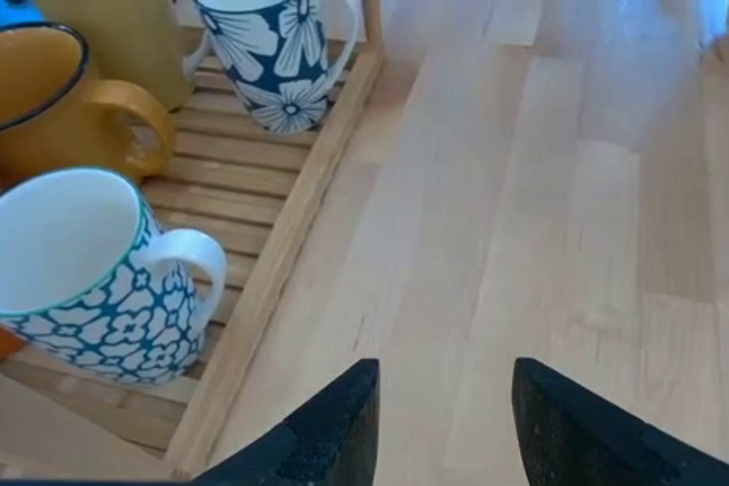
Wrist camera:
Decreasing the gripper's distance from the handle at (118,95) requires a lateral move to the left.
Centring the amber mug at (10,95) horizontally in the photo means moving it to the right.
